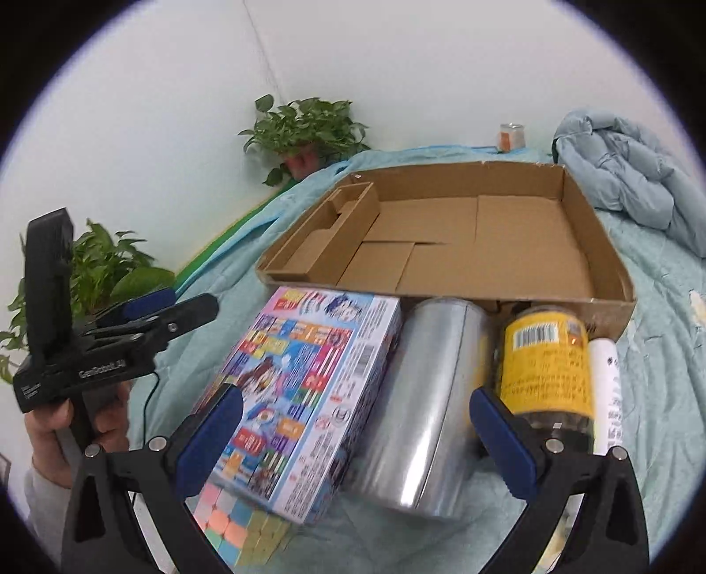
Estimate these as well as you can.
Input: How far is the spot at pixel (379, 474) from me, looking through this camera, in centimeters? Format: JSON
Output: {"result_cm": 12.7}
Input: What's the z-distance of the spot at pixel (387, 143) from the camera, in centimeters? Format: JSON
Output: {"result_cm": 100.3}
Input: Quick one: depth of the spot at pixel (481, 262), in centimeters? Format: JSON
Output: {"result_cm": 34.9}
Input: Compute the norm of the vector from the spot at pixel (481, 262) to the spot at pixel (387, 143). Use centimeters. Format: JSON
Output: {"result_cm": 89.6}
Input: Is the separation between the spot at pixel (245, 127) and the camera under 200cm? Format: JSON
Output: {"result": true}
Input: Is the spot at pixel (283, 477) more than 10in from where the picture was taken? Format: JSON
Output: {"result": false}
